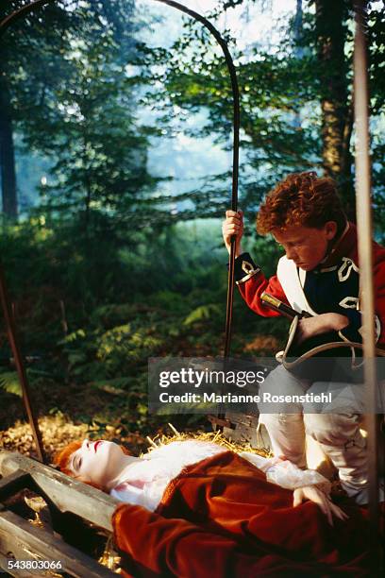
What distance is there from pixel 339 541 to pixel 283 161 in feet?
11.3

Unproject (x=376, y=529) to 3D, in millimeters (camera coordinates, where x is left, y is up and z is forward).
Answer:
(-469, -614, 1287)

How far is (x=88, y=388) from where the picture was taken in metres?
4.76

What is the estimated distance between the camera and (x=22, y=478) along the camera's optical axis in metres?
2.17

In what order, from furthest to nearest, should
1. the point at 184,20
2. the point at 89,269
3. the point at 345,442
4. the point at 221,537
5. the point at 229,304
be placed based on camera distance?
the point at 89,269 → the point at 184,20 → the point at 229,304 → the point at 345,442 → the point at 221,537

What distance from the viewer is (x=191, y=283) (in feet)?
24.9

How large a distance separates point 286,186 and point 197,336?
3.82 m

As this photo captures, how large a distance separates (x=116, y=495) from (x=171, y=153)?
19885 millimetres

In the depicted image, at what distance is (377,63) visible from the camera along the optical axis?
10.4ft

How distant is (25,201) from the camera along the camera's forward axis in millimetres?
13820

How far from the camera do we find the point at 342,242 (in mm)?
2082

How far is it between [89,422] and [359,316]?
2.72 m

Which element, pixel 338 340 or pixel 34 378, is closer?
pixel 338 340

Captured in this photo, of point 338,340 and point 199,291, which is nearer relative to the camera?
point 338,340

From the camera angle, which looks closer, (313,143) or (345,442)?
(345,442)

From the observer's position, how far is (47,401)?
4.47 meters

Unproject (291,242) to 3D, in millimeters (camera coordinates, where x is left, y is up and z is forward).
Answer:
(-406, 192, 2072)

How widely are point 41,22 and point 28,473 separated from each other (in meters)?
6.40

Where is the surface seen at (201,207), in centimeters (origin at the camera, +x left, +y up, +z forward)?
(-10, 89, 546)

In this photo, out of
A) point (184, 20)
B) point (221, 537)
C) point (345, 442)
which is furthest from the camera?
point (184, 20)

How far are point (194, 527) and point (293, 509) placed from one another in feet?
1.15

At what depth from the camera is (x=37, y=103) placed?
8.34m

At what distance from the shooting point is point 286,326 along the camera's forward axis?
16.3 feet
